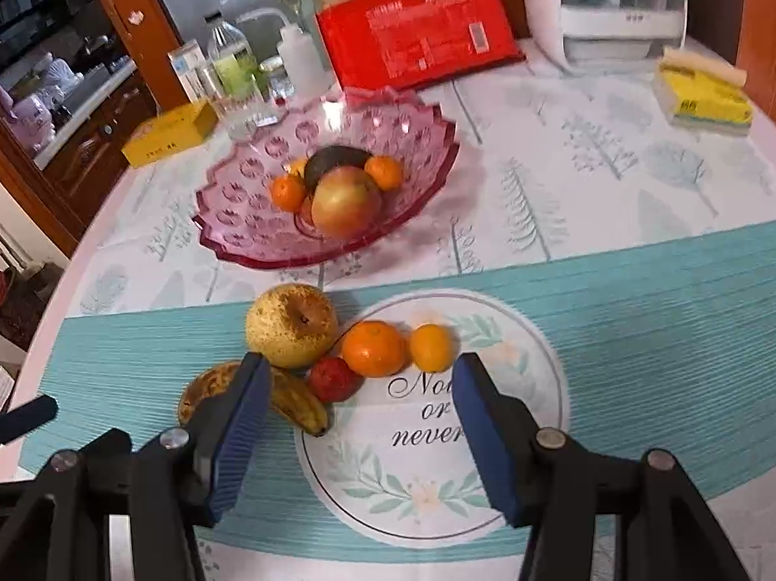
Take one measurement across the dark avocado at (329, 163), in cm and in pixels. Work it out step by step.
True span ≈ 6.7 cm
Opposite edges: (303, 176), (360, 149)
Span in pixels = sqrt((360 - 303)^2 + (176 - 149)^2) = 63 px
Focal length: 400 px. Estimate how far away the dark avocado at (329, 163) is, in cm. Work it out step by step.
Distance from the camera = focal length * true span / span in pixels = 400 * 6.7 / 63 = 42.5 cm
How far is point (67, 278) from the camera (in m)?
0.52
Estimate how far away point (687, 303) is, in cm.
24.9
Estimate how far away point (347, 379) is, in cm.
28.0
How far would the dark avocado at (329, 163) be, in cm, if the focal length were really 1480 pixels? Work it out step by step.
Distance from the camera = focal length * true span / span in pixels = 1480 * 6.7 / 63 = 157.4 cm
